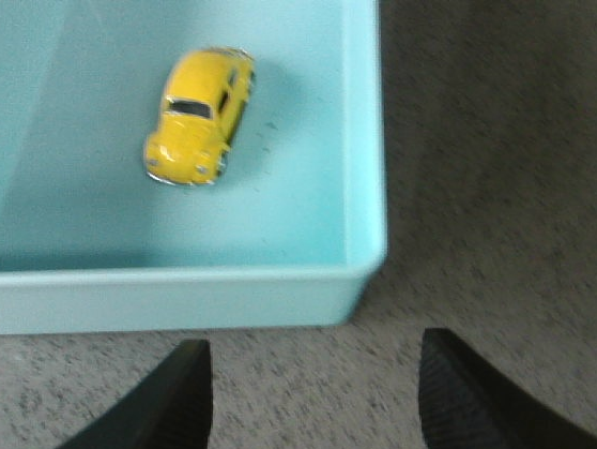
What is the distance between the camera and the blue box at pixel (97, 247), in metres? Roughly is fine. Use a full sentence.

Along the camera's viewing axis, the blue box at pixel (97, 247) is 0.32 metres out.

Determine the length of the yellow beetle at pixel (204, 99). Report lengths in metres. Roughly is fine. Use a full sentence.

In the real world, the longest dimension of the yellow beetle at pixel (204, 99) is about 0.09 metres.

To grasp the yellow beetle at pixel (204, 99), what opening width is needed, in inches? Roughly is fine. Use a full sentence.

The true width of the yellow beetle at pixel (204, 99) is 2 inches.

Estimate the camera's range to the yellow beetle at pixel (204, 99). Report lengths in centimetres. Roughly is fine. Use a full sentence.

Relative to the camera, the yellow beetle at pixel (204, 99) sits at a depth of 32 centimetres.

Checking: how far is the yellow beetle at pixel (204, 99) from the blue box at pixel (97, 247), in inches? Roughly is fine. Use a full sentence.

The blue box at pixel (97, 247) lies at a distance from the yellow beetle at pixel (204, 99) of about 4 inches.

